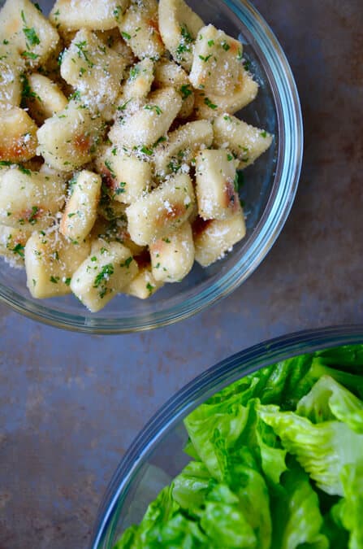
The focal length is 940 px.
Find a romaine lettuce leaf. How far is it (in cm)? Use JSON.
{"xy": [235, 437], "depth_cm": 39.8}
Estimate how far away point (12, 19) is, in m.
0.42
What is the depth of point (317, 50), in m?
0.48
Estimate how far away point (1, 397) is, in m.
0.49
